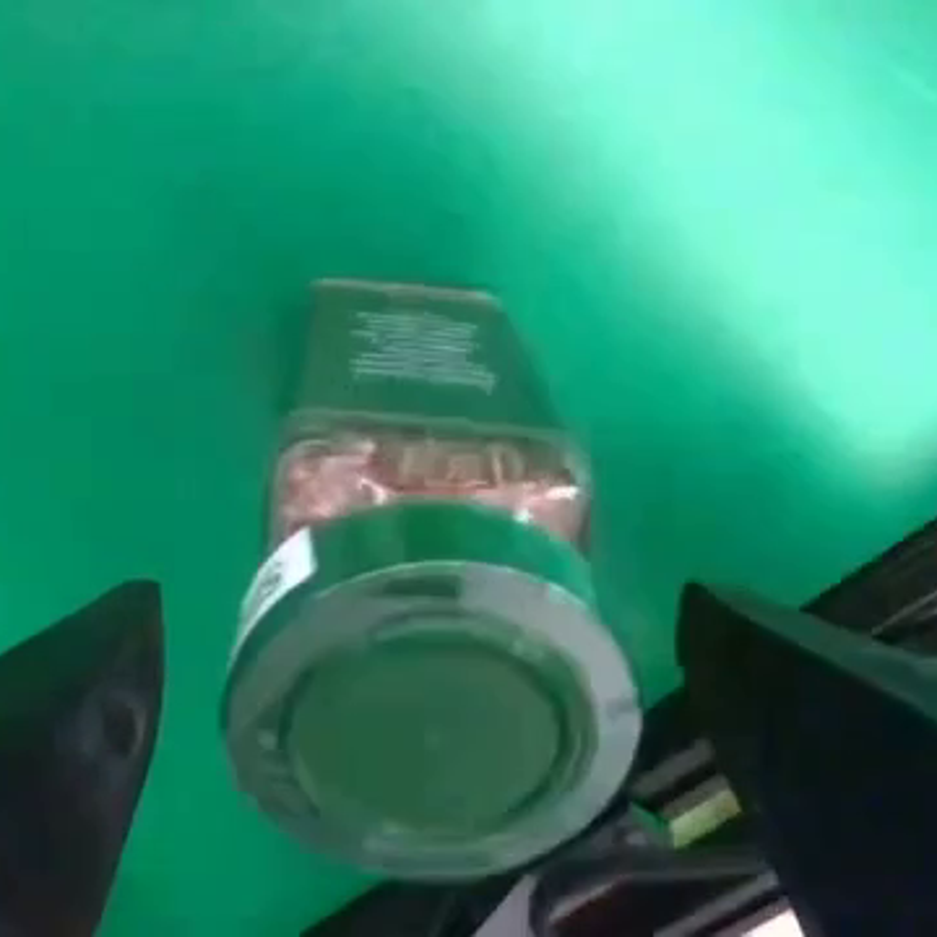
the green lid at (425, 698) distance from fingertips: 2.4cm
